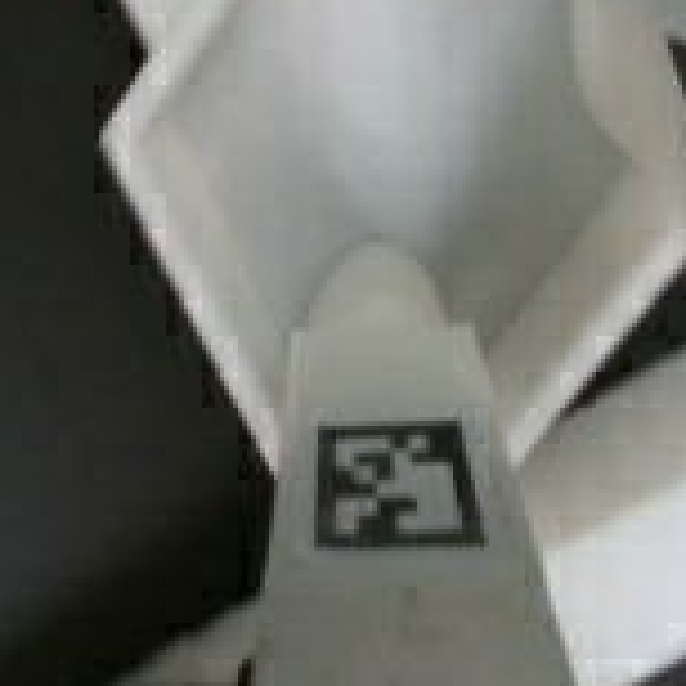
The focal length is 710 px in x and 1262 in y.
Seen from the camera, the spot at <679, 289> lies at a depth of 15.1 centimetres.
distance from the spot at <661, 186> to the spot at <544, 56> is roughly 2.7 centimetres
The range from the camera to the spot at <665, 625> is 13.2 centimetres.
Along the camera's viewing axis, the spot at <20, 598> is 16.4 centimetres out.
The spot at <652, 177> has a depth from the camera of 14.3 centimetres.
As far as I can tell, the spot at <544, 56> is 14.3 centimetres from the camera.
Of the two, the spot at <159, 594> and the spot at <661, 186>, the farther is the spot at <159, 594>.
